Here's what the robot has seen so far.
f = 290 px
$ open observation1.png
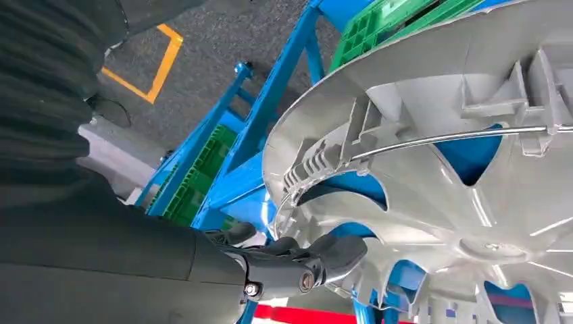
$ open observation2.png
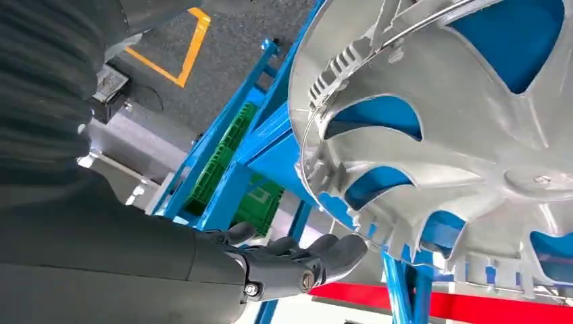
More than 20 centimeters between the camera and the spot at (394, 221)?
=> Yes
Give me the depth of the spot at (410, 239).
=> I'd say 30.6 centimeters.
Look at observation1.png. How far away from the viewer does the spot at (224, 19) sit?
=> Estimated at 96.4 centimeters.
